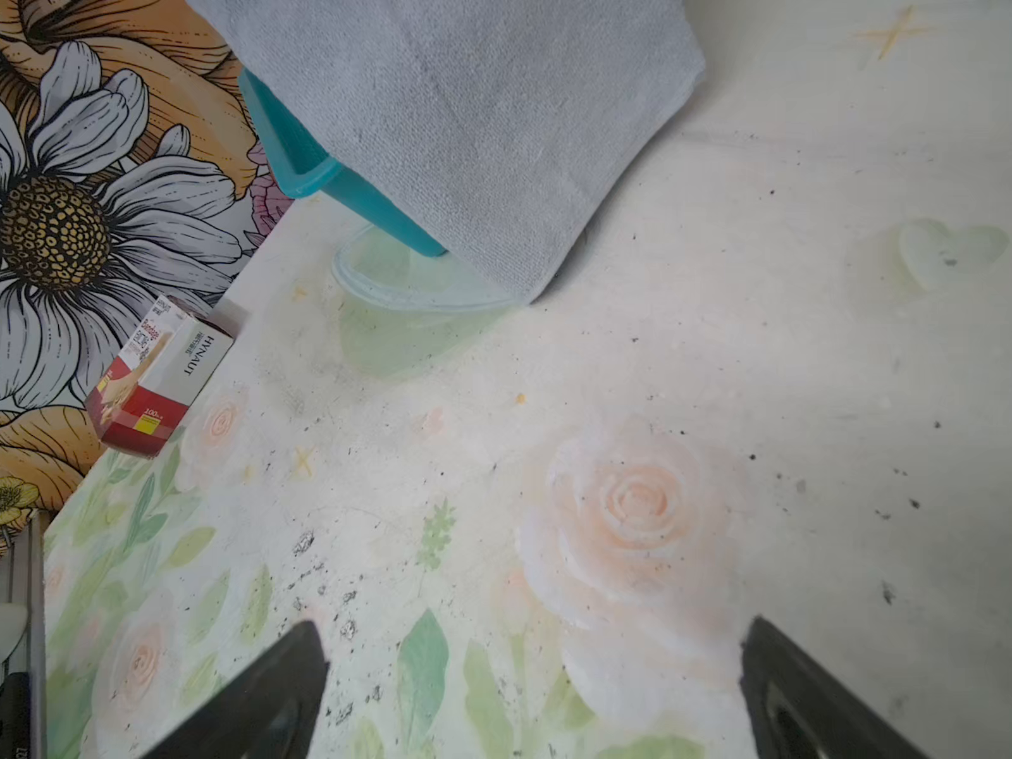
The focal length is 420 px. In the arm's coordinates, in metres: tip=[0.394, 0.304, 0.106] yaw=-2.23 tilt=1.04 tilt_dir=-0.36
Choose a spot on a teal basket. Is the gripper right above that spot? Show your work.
Teal basket: at (284, 143)
Where the gripper would land: (635, 645)
Offset right in the image: about -0.172 m
Offset up in the image: about 0.278 m
Image right, in the arm's axes = (cos(yaw), sin(yaw)) = (cos(-2.23), sin(-2.23)) = (-0.612, -0.790)
Image up, in the arm's axes = (-sin(yaw), cos(yaw)) = (0.790, -0.612)
Move = offset right * image right + offset up * image up = -0.172 * (-0.612, -0.790) + 0.278 * (0.790, -0.612) = (0.325, -0.034) m
Target = tip + move = (0.394, 0.304) + (0.325, -0.034) = (0.719, 0.270) m
Distance to move = sqrt(0.325^2 + (-0.034)^2) = 0.327 m
Lined up (within 0.02 m)? 0.327 >= 0.02, so no
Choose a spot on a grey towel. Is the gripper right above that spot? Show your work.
Grey towel: at (490, 109)
Where the gripper would land: (635, 645)
Offset right in the image: about -0.023 m
Offset up in the image: about 0.226 m
Image right, in the arm's axes = (cos(yaw), sin(yaw)) = (cos(-2.23), sin(-2.23)) = (-0.612, -0.790)
Image up, in the arm's axes = (-sin(yaw), cos(yaw)) = (0.790, -0.612)
Move = offset right * image right + offset up * image up = -0.023 * (-0.612, -0.790) + 0.226 * (0.790, -0.612) = (0.193, -0.120) m
Target = tip + move = (0.394, 0.304) + (0.193, -0.120) = (0.587, 0.184) m
Distance to move = sqrt(0.193^2 + (-0.120)^2) = 0.227 m
Lined up (within 0.02 m)? 0.227 >= 0.02, so no
